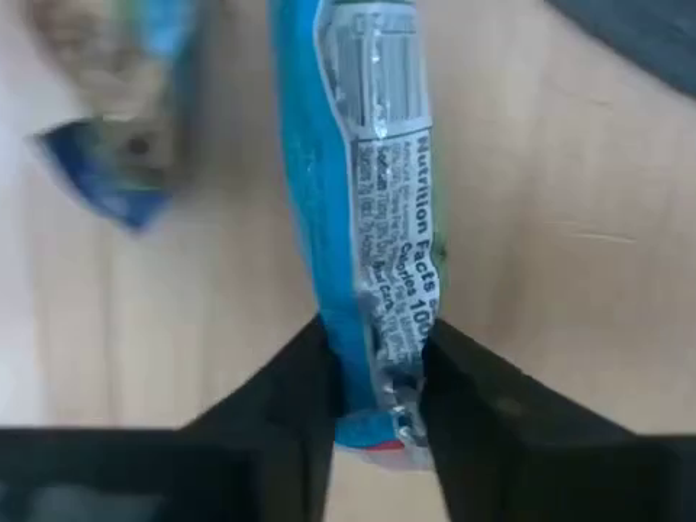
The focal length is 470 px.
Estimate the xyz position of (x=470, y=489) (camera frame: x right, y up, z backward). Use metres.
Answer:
(0.020, -0.037, -0.076)

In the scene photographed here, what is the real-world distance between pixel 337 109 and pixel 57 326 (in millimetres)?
98

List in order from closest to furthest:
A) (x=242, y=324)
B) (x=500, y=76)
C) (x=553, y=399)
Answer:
(x=553, y=399), (x=500, y=76), (x=242, y=324)

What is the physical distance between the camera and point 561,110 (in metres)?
0.091

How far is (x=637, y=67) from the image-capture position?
8.7 cm

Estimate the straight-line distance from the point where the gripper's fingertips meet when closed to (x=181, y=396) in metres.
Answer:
0.055

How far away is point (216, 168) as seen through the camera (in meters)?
0.102

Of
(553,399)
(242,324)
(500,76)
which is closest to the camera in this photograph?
(553,399)

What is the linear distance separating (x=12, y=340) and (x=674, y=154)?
0.534 feet

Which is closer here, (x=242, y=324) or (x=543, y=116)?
(x=543, y=116)

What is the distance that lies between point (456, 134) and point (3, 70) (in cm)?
10.2

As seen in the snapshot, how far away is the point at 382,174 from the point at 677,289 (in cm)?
6.9

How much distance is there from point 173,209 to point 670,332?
0.112 m

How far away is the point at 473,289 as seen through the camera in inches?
4.05

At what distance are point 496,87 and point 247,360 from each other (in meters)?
0.083

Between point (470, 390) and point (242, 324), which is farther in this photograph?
point (242, 324)

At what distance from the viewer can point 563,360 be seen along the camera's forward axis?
0.105 meters

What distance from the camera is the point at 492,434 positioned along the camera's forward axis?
0.223 feet

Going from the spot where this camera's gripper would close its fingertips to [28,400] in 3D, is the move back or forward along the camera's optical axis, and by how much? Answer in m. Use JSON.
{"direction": "forward", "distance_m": 0.019}

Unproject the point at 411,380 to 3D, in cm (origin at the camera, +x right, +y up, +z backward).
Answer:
(1.2, -2.3, -8.9)

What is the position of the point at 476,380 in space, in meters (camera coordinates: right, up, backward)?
(0.020, -0.019, -0.074)

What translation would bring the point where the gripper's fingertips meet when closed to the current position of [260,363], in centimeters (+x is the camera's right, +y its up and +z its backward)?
(-2.9, -0.7, -0.5)

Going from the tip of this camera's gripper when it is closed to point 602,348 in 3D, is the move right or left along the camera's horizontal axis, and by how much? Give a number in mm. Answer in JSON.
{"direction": "right", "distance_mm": 48}

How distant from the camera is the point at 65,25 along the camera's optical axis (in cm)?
7.5

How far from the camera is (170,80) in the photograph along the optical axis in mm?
81

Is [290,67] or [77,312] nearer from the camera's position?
[290,67]

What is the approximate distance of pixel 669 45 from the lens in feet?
0.279
